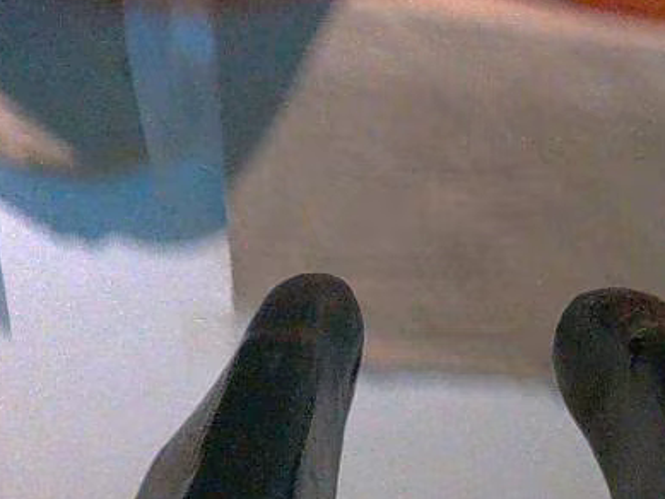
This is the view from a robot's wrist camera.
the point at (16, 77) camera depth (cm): 32.3
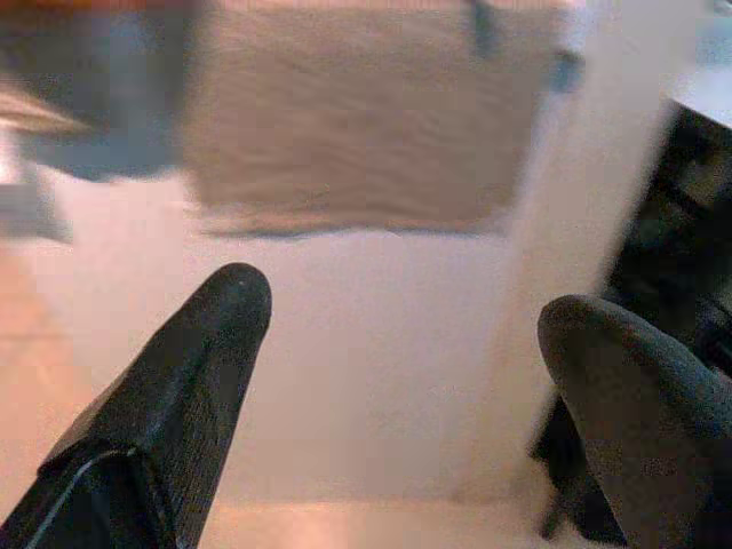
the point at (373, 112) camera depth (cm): 34.9
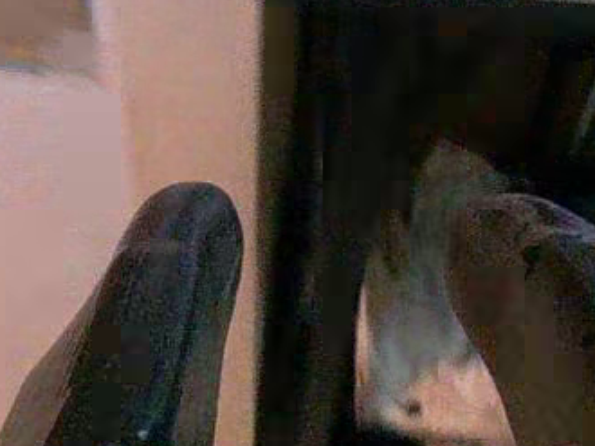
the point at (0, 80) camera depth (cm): 45.5
